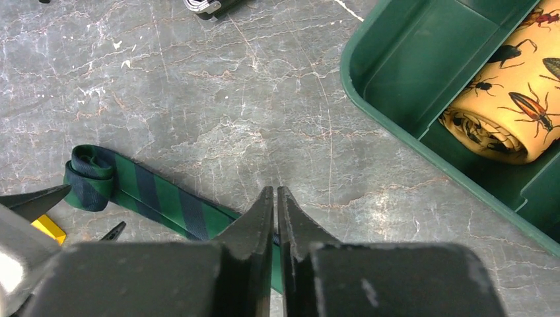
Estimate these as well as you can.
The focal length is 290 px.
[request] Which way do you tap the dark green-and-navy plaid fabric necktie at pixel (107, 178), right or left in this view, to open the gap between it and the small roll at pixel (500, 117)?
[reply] Left
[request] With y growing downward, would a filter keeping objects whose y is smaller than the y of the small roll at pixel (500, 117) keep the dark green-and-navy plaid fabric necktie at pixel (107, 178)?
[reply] No
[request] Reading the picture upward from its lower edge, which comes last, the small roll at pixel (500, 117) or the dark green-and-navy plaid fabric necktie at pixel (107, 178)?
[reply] The small roll
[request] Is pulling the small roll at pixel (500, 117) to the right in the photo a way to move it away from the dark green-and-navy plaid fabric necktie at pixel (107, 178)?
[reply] Yes
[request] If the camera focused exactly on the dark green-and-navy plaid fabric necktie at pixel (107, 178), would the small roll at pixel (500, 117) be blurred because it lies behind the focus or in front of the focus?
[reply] In front of the focus
